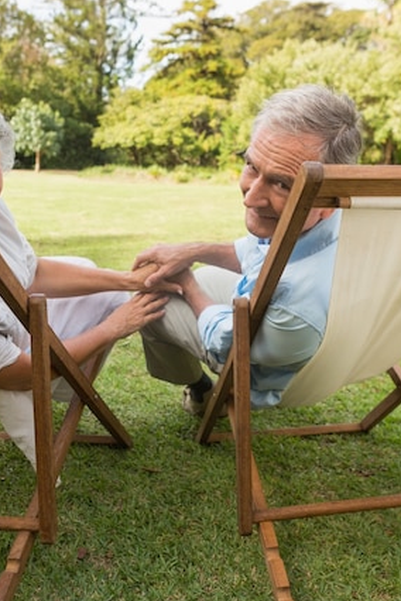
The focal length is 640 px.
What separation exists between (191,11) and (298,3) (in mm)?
8677

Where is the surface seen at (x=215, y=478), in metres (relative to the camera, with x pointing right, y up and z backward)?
(0.05, -0.62, -2.28)

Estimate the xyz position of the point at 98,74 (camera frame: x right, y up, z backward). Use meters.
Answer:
(-3.71, 8.20, -22.54)

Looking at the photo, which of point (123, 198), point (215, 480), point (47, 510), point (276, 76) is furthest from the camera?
point (276, 76)

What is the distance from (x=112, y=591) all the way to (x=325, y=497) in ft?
2.64

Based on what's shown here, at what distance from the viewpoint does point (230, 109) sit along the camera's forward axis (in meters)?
19.1

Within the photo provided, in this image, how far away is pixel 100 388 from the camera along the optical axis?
3027 millimetres

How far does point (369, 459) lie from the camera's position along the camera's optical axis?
2.46 m

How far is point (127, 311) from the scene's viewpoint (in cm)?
206

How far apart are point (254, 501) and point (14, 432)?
72cm

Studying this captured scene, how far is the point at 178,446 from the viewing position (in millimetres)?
2495

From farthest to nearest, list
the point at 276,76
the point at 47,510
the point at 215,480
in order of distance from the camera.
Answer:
the point at 276,76, the point at 215,480, the point at 47,510

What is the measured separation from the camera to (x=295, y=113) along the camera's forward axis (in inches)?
64.4

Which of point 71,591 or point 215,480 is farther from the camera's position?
point 215,480

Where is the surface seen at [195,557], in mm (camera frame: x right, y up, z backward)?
(-13, -730, -1891)

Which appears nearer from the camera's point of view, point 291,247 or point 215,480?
point 291,247

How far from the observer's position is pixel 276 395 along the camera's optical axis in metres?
1.92

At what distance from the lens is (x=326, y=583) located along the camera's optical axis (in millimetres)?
1817

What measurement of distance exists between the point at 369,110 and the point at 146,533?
1567cm

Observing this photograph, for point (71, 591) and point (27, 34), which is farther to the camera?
point (27, 34)

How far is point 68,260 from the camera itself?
2.45 meters

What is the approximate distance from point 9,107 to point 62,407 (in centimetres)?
2010

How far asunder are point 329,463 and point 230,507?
493 millimetres
